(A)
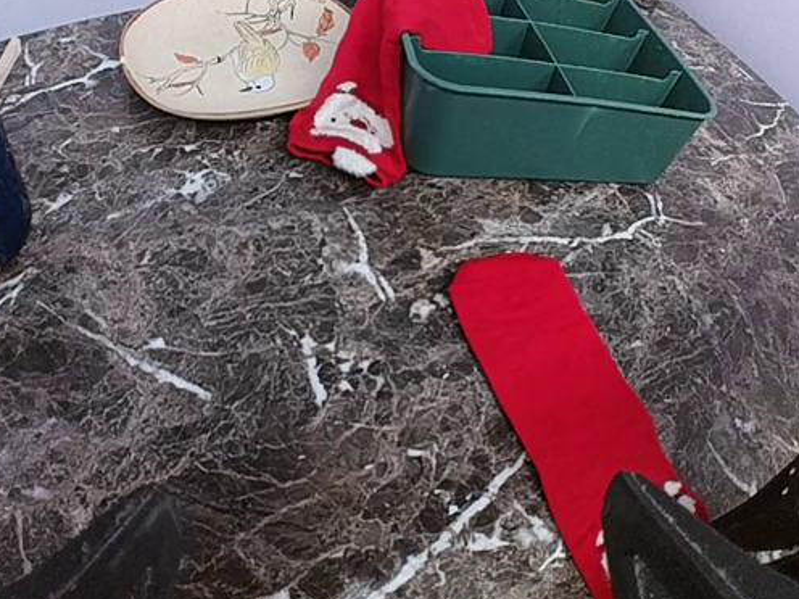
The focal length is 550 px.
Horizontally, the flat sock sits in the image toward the right.
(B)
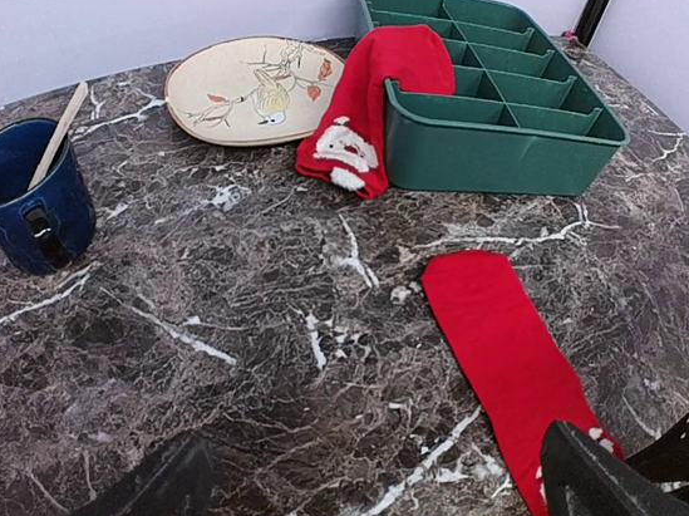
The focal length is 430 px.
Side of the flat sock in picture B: right.
